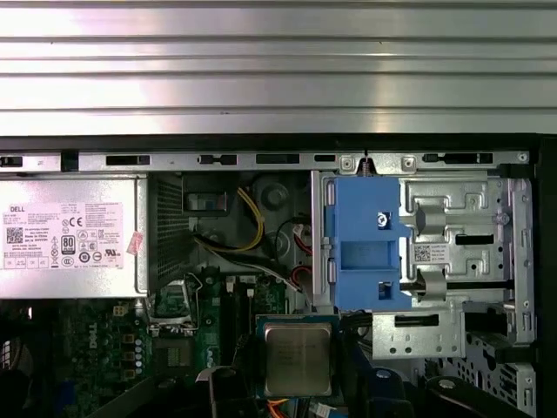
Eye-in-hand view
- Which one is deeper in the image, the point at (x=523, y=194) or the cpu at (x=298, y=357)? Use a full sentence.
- Measured from the camera, the farther of the cpu at (x=298, y=357) and the point at (x=523, y=194) is the point at (x=523, y=194).
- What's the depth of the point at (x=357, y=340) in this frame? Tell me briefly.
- The point at (x=357, y=340) is at a depth of 14.3 cm.
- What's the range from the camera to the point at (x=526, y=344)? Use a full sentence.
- The camera is separated from the point at (x=526, y=344) by 22.0 cm.
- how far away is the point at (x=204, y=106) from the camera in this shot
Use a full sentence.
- Relative to the camera, the point at (x=204, y=106) sits at a depth of 20.3 cm.
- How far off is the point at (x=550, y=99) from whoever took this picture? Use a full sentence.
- The camera is separated from the point at (x=550, y=99) by 20.9 cm.
